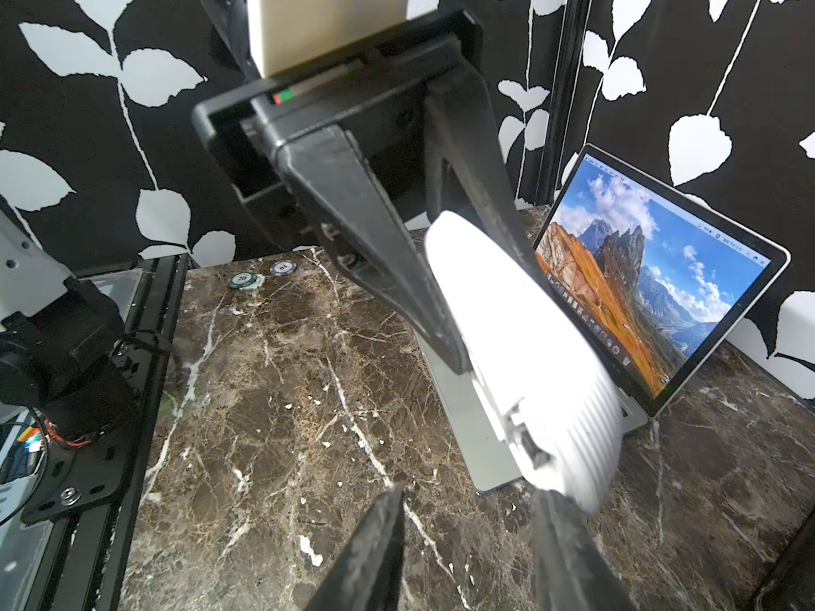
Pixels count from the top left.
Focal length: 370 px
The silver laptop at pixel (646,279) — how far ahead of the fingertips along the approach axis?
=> The approach-axis offset between the TCP and the silver laptop at pixel (646,279) is 33.8 cm.
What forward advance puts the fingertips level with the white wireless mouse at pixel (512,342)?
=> Measured along the approach axis, the fingertips are short of the white wireless mouse at pixel (512,342) by 1.3 cm.
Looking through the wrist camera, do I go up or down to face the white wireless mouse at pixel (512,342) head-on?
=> For pointing at the white wireless mouse at pixel (512,342), the required shift in the wrist image is up.
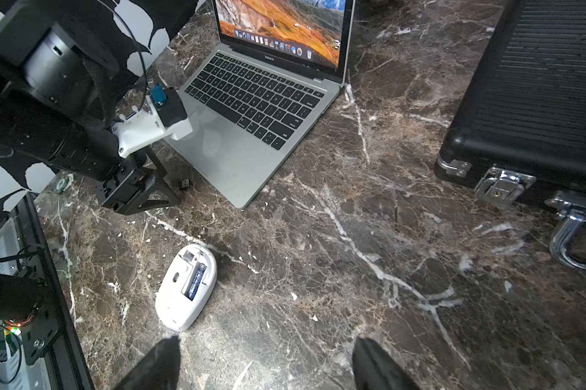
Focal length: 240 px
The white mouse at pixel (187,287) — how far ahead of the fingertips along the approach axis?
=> The approach-axis offset between the TCP and the white mouse at pixel (187,287) is 15.4 cm.
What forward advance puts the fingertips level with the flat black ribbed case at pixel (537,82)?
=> Measured along the approach axis, the fingertips are short of the flat black ribbed case at pixel (537,82) by 15.1 cm.
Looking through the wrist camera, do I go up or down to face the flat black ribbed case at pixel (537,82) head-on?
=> For pointing at the flat black ribbed case at pixel (537,82), the required shift in the wrist image is up.
